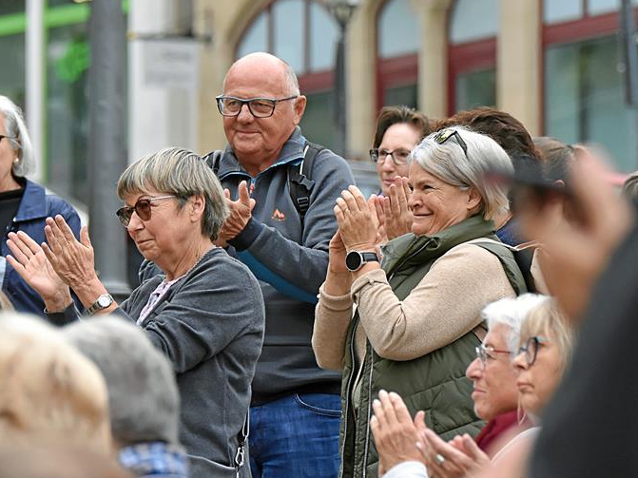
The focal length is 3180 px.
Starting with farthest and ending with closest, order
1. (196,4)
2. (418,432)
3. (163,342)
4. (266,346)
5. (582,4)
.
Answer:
(196,4)
(582,4)
(266,346)
(163,342)
(418,432)

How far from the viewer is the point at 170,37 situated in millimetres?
29503

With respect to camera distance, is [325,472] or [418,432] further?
[325,472]

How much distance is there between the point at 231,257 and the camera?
1016 cm

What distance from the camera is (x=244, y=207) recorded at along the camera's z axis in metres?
10.4

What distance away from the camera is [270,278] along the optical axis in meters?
10.6

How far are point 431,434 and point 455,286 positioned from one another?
2264mm

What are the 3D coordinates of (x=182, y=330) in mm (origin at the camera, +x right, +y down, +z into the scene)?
(-404, 269, 9364)

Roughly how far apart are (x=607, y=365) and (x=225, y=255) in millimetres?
7044

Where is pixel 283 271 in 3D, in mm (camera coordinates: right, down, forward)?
(-117, 107, 10526)

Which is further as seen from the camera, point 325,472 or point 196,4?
point 196,4

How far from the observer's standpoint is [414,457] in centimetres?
734

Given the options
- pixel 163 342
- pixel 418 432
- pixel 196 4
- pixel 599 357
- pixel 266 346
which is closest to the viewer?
pixel 599 357

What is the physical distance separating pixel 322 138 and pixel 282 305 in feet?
115

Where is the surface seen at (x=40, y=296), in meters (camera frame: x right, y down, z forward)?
(-0.93, 0.19, 10.61)

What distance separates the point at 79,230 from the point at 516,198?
8546 millimetres

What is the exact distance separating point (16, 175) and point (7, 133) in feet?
0.71

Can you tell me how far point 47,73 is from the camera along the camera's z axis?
5264 centimetres

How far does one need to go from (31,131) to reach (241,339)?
43.1m

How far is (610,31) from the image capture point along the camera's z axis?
3958 cm

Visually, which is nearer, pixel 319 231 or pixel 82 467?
pixel 82 467

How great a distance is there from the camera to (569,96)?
4081 centimetres

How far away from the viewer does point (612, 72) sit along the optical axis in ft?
130
